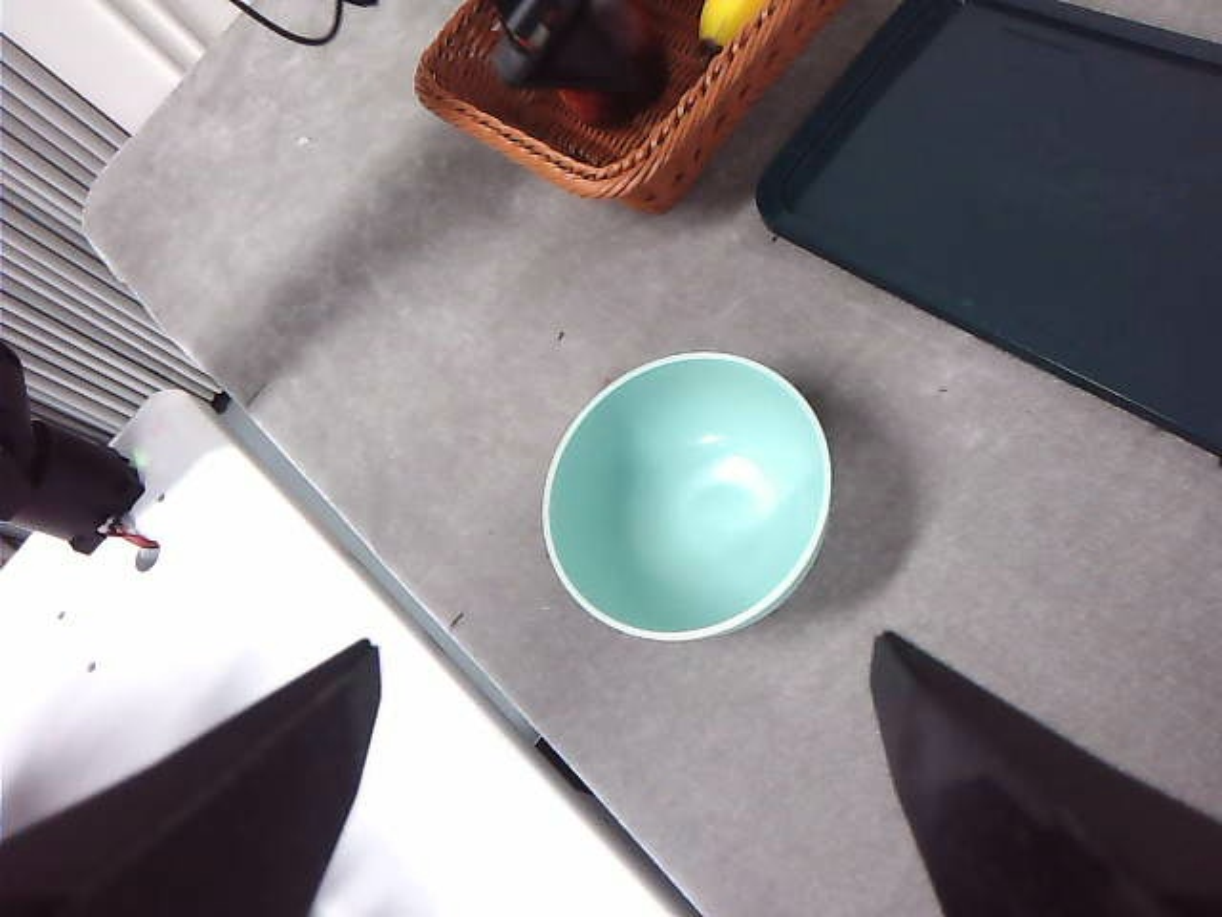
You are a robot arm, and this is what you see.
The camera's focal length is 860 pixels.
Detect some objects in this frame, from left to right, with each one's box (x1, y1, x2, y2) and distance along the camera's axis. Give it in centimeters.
1. brown wicker basket: [414, 0, 844, 212], 40.6 cm
2. mint green bowl: [542, 353, 831, 640], 39.4 cm
3. dark rectangular tray: [758, 0, 1222, 455], 38.7 cm

